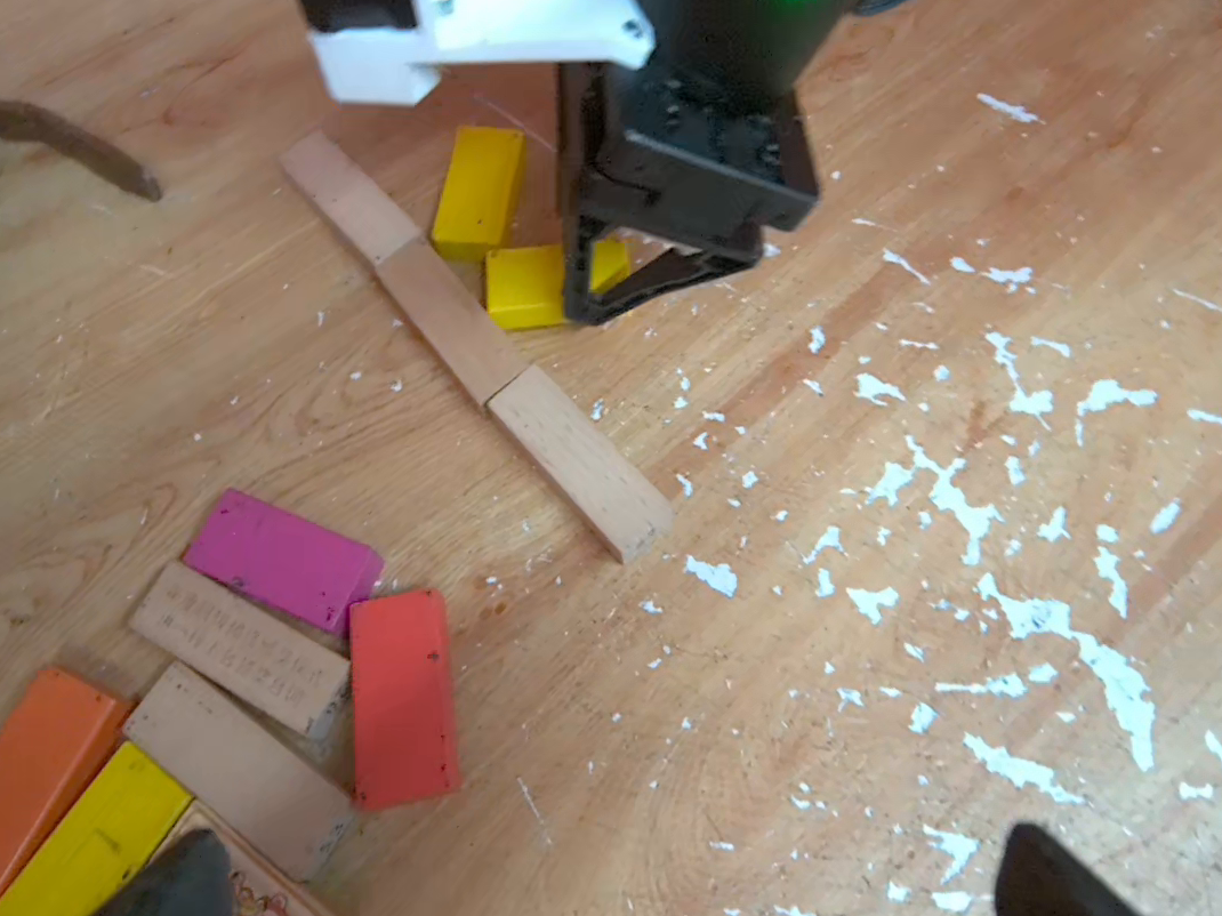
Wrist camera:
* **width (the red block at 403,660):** 3.2 centimetres
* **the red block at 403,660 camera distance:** 25.0 centimetres
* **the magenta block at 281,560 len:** 6.5 centimetres
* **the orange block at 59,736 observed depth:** 24.3 centimetres
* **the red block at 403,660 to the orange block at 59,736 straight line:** 11.0 centimetres
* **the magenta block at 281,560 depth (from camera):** 26.5 centimetres
